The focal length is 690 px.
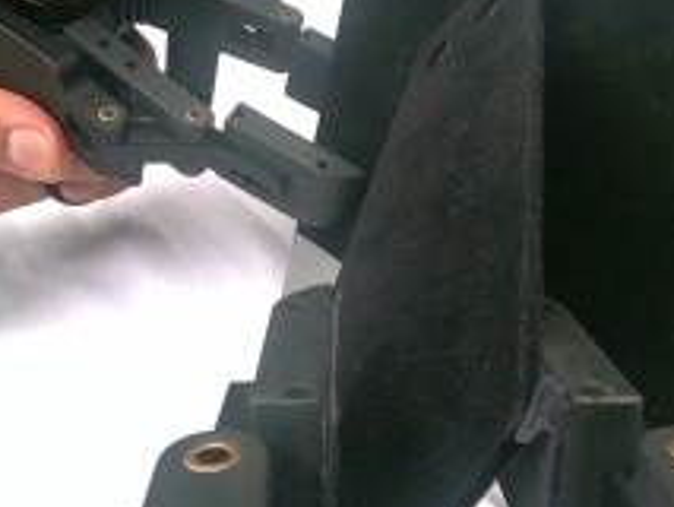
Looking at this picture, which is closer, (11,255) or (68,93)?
(68,93)

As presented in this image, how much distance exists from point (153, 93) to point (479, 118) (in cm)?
10.6

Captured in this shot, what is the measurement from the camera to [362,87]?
0.197 m

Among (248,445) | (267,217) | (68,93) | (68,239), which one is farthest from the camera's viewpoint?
(68,239)

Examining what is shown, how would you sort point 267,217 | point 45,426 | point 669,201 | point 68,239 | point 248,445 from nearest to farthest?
point 248,445
point 669,201
point 45,426
point 267,217
point 68,239

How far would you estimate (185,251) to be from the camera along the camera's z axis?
276 millimetres

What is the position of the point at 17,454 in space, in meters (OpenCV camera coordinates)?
(-0.104, 0.066, 0.222)

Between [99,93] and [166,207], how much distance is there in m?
0.113

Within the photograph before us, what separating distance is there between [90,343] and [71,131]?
8.7 centimetres

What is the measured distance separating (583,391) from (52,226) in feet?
0.974

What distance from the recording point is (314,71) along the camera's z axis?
222mm

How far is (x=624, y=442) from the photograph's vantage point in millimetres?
71

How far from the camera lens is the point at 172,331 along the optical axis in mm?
243

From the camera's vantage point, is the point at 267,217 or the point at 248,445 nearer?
the point at 248,445

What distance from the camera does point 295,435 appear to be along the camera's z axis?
73 millimetres

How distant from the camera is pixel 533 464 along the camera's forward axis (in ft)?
0.256

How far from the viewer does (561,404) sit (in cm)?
7.2

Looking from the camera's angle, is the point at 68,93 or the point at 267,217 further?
the point at 267,217

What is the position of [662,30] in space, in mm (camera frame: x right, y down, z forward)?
(62, -42, 131)

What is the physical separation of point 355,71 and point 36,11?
88 millimetres

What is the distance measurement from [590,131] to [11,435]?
20.3 centimetres

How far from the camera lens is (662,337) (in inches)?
5.36

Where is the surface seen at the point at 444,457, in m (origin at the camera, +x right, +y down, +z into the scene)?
(0.013, 0.024, 0.078)
